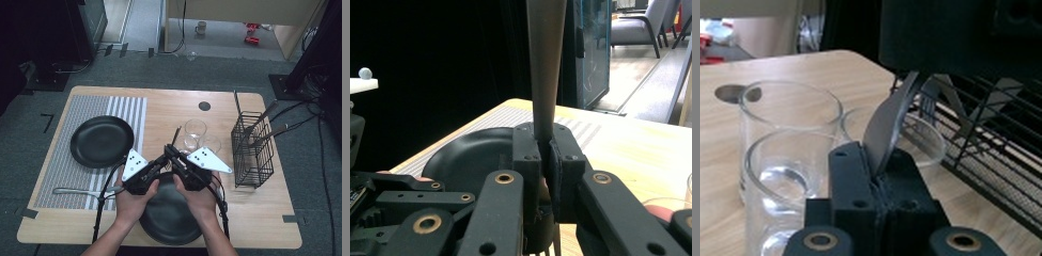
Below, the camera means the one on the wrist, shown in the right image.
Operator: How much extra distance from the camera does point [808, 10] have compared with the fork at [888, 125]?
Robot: about 188.4 cm
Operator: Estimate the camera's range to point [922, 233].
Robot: about 7.9 cm
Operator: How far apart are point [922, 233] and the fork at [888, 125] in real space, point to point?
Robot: about 2.6 cm
